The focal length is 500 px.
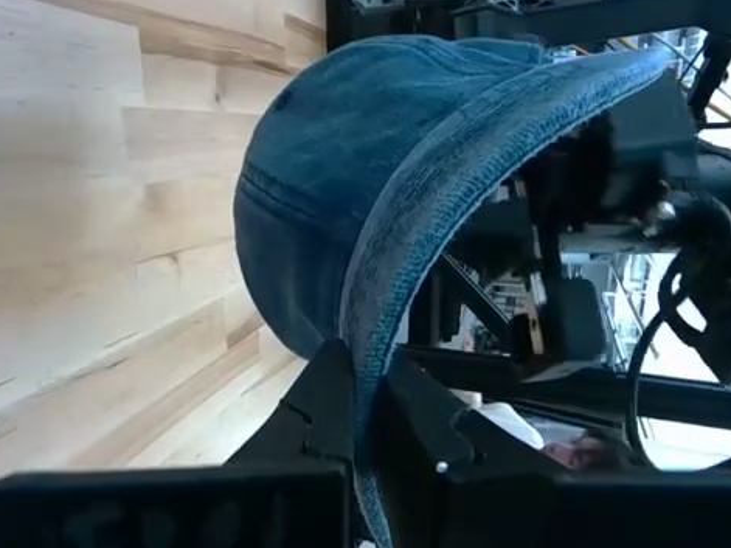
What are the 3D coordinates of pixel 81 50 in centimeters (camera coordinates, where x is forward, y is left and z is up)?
(23.4, 13.9, 11.0)

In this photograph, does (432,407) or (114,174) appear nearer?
(432,407)

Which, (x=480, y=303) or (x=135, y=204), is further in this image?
(x=480, y=303)

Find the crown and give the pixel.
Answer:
(315, 165)

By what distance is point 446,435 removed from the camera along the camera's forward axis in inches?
2.69

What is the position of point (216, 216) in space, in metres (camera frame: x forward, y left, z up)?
(0.351, 0.107, 0.041)

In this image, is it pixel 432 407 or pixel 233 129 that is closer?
pixel 432 407

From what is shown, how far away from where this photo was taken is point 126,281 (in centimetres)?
27.3

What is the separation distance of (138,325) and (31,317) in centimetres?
7.1

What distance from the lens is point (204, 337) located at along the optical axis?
348mm

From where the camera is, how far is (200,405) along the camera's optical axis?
1.144 ft

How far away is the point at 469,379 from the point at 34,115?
0.463m

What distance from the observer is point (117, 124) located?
259mm

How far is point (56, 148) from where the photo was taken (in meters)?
0.225

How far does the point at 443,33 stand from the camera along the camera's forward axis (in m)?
0.477

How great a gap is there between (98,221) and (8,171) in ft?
0.176

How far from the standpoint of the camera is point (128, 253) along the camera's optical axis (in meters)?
0.273

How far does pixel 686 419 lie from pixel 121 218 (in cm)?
50.6
